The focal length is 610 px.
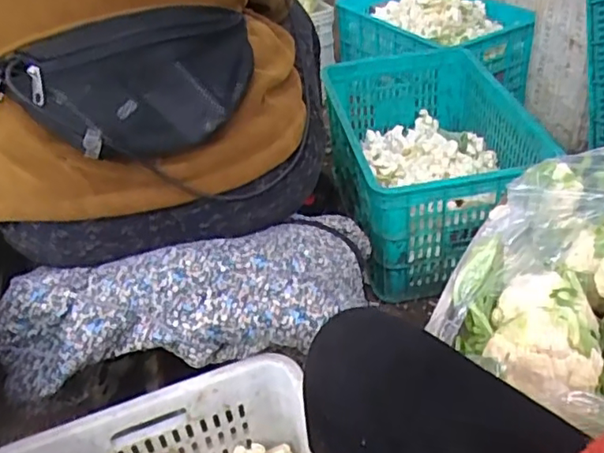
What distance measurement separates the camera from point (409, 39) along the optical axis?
5.285 ft

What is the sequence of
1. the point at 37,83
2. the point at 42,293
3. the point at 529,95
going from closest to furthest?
the point at 37,83
the point at 42,293
the point at 529,95

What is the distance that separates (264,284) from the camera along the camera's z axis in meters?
0.668

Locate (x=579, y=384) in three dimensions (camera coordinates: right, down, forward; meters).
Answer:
(0.293, 0.167, 0.624)

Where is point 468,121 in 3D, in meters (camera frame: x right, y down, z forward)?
(0.398, -0.250, 1.413)

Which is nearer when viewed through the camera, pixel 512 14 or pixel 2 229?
pixel 2 229

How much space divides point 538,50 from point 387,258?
806 millimetres

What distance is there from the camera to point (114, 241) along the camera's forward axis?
30.01 inches

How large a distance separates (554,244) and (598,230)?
0.062 m

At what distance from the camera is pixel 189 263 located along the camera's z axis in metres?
0.705

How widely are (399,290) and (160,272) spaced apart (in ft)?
1.890

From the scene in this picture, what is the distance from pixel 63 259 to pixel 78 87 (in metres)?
0.239

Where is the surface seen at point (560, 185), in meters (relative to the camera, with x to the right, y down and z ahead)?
(0.374, -0.059, 0.850)

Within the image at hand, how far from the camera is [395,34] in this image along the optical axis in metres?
1.684

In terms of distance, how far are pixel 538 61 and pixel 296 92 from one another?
97.1 centimetres

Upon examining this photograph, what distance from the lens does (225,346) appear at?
0.690 meters

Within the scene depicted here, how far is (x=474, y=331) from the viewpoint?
0.760m

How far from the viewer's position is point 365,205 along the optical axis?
1162 mm

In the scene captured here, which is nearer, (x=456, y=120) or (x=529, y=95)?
(x=456, y=120)

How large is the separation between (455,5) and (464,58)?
0.310m

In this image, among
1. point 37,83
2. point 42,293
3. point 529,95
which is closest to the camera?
point 37,83

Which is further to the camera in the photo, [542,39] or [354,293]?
[542,39]

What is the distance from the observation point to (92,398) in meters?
0.893
